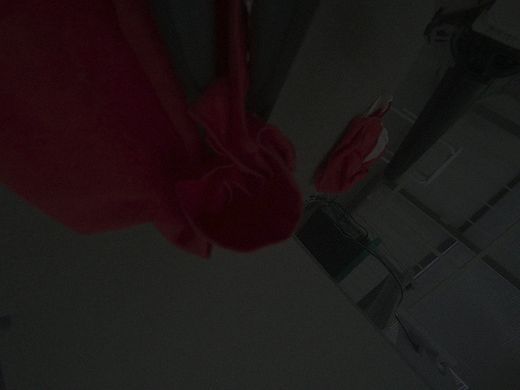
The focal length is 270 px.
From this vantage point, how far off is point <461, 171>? 2.919 m.
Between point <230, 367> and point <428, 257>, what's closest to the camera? Point <230, 367>.
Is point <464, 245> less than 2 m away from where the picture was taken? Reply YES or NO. NO.
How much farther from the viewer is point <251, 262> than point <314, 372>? 0.191 m.
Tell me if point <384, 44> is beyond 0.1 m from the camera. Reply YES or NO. YES.
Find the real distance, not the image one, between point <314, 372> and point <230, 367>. 0.251 m.
